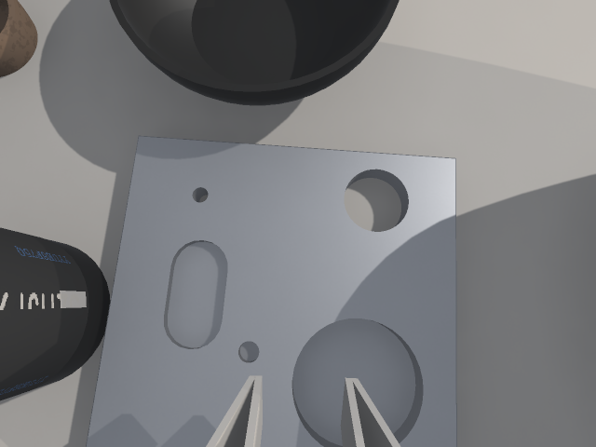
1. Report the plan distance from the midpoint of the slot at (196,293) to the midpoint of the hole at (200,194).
3.5 cm
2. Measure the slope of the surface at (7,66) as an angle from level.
81°
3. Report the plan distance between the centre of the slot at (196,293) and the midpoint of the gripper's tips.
4.5 cm
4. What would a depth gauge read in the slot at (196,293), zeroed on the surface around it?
0.4 cm
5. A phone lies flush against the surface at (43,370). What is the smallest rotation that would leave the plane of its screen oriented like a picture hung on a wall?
0°
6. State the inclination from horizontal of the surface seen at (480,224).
0°
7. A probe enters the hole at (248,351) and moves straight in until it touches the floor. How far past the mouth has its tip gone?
0.4 cm
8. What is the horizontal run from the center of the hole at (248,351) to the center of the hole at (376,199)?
6.9 cm
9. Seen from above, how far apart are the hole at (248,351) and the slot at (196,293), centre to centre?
2.7 cm
